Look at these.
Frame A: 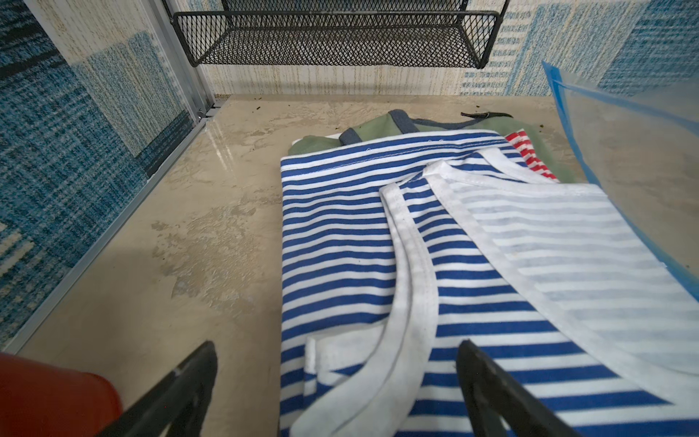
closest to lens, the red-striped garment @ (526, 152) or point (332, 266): point (332, 266)
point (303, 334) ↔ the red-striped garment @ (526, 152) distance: 22 cm
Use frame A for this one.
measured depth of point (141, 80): 32 cm
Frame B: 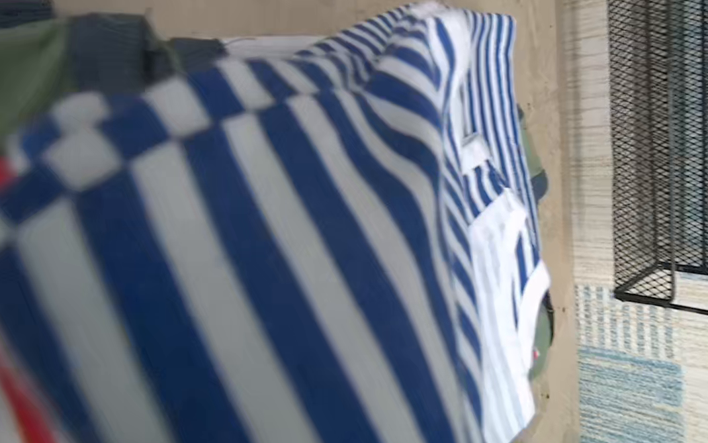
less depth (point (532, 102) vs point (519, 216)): point (519, 216)
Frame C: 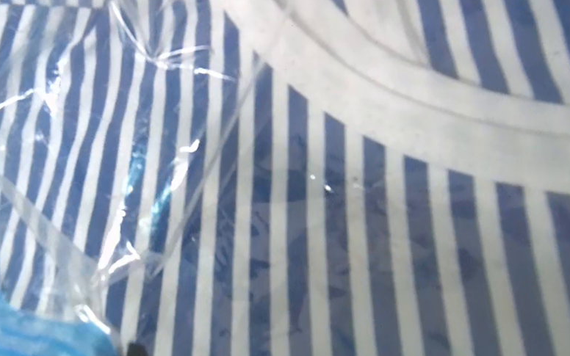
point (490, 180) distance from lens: 14 cm
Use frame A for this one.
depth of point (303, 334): 13 cm
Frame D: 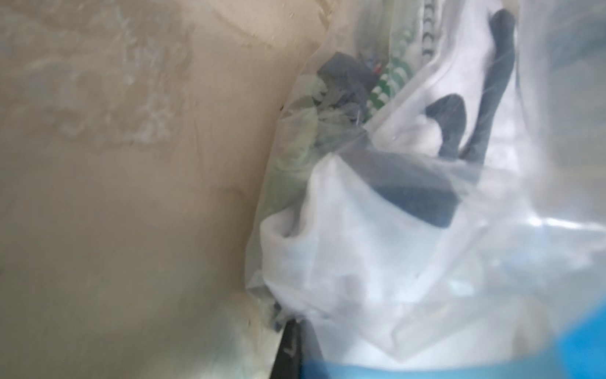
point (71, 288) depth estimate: 8 cm
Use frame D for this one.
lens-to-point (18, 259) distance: 7 cm
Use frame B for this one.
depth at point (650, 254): 41 cm
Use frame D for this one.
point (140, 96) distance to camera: 10 cm
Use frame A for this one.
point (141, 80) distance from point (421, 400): 44 cm
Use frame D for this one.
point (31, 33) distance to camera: 8 cm
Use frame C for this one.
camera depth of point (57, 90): 15 cm
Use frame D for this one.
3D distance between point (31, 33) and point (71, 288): 8 cm
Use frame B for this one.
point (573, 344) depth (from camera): 49 cm
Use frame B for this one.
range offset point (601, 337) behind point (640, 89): 7 cm
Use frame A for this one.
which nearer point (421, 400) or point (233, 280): point (421, 400)
